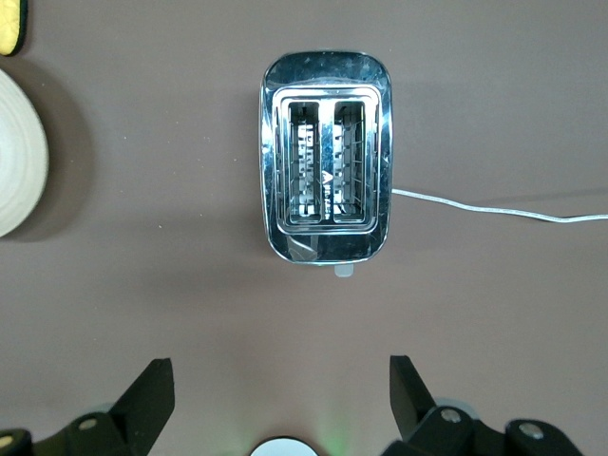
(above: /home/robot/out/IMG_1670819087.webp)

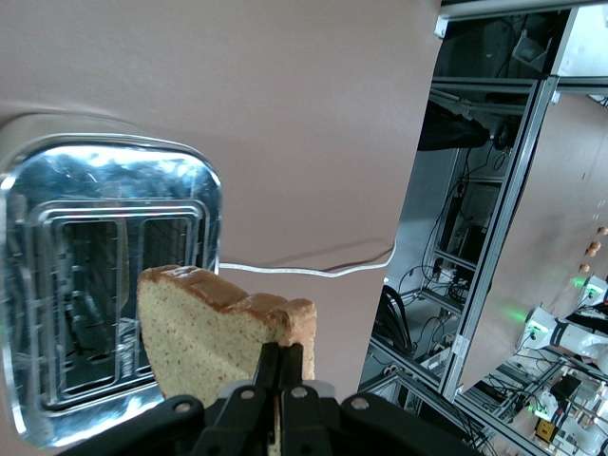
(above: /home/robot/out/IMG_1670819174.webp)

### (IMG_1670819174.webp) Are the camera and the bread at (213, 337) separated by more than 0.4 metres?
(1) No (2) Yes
1

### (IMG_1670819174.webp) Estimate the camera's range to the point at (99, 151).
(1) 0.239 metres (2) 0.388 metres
1

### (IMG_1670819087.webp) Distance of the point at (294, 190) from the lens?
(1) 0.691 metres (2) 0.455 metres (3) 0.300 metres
2

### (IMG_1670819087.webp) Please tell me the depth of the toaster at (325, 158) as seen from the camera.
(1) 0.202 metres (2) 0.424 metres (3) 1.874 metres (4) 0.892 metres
2

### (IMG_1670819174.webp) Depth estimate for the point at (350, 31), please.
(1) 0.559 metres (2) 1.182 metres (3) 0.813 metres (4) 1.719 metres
1

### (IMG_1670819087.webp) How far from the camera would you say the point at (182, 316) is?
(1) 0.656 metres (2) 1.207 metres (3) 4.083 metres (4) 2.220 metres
1

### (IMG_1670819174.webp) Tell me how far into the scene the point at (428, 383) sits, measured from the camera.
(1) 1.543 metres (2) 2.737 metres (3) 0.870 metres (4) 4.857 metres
1

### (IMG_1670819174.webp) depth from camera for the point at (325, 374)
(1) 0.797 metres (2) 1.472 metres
1

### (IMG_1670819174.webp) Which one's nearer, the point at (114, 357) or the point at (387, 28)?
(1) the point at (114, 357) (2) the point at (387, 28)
1

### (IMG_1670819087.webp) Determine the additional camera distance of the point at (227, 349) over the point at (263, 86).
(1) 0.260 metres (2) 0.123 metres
1

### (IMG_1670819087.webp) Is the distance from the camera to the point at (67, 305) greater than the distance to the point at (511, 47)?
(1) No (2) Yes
2

